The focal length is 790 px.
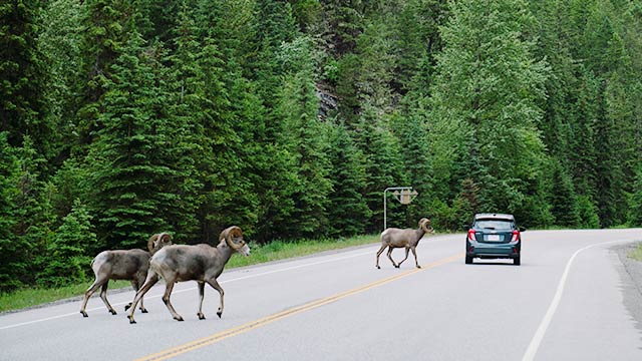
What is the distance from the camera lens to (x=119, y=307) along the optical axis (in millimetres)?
14648

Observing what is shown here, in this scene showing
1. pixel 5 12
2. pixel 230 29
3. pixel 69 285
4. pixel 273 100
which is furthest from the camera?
pixel 230 29

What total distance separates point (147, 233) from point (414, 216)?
36908mm

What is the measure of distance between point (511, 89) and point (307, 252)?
1575 inches

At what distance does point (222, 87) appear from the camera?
1534 inches

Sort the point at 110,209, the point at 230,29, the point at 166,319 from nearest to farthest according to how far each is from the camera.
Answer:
the point at 166,319 → the point at 110,209 → the point at 230,29

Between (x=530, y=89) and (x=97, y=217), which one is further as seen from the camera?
(x=530, y=89)

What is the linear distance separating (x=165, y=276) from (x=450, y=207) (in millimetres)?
56928

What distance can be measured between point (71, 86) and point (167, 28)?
2756 centimetres

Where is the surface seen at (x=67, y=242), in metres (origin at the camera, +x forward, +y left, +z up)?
(23.09, 7.36, -1.79)

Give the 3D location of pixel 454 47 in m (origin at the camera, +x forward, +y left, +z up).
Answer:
(70.38, -11.86, 11.78)

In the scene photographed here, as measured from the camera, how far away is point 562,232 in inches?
2410

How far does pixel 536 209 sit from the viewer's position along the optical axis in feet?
259

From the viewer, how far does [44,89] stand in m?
35.2

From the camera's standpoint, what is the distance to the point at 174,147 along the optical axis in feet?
96.6

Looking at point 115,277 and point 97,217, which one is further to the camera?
point 97,217

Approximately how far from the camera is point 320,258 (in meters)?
31.1

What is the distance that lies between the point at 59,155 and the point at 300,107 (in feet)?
47.6

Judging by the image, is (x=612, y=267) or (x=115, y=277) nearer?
(x=115, y=277)

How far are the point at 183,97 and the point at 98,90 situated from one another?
20.3ft

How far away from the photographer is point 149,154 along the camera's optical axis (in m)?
28.0

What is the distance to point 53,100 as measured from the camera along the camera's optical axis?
39.9m

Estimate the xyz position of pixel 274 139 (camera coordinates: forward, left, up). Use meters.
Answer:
(44.91, 2.64, 2.30)
